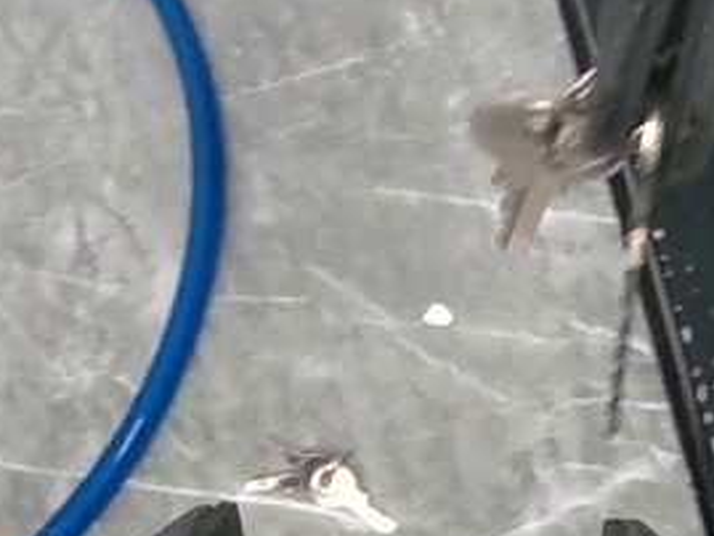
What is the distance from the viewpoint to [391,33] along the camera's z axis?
47.8cm

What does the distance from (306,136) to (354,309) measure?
3.04 inches

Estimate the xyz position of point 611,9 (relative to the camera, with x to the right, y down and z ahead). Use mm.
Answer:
(26, -26, 118)

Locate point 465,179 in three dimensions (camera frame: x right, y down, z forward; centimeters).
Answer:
(4.3, -3.3, 44.3)

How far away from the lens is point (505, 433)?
39.7 cm

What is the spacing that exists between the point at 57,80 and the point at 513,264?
0.208 meters

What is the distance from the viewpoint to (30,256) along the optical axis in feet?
1.518

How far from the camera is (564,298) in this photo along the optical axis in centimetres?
41.6

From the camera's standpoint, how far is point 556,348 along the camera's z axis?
407 millimetres

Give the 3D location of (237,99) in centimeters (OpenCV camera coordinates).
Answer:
(-4.6, -6.6, 47.7)

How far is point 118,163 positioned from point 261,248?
0.073m

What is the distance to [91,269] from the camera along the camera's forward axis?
45.5 cm

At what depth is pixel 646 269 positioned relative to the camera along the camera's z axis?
0.419 m

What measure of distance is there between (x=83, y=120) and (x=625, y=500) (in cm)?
26.5

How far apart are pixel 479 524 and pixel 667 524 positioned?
0.064 m

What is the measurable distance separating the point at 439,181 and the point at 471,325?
0.061 meters

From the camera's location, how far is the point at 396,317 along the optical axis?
424mm

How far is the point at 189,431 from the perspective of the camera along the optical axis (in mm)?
419
